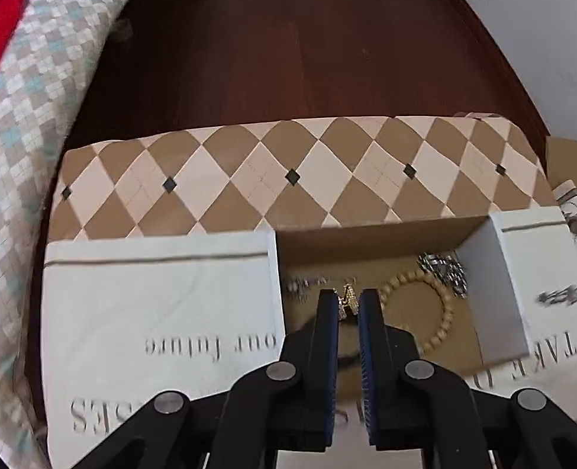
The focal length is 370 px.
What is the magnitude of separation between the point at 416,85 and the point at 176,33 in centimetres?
84.9

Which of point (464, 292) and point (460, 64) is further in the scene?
point (460, 64)

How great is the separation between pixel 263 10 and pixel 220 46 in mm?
268

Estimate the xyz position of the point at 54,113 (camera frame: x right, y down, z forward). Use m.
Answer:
(-0.326, -0.151, 0.399)

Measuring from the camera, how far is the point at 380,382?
0.08 m

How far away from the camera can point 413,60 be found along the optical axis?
3.579ft

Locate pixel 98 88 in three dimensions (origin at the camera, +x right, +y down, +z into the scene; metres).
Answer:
(-0.623, -0.438, 0.977)

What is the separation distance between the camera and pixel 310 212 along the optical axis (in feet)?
1.10

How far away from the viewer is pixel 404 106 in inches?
39.10

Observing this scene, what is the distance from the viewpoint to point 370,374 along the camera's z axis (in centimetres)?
8.1

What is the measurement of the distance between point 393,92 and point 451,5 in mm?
789

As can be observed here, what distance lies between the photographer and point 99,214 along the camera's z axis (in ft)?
1.06

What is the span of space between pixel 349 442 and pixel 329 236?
0.544 feet

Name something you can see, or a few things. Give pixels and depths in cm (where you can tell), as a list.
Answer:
- wooden bead bracelet (417, 300)
- small gold letter pendant (347, 297)
- open cardboard box (379, 238): 27.6 cm
- bed (18, 51)

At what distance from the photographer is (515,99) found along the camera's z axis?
1.02 m

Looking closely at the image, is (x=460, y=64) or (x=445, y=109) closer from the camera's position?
(x=445, y=109)

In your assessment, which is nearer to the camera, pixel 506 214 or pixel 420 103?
pixel 506 214

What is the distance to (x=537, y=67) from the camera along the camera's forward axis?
878 millimetres
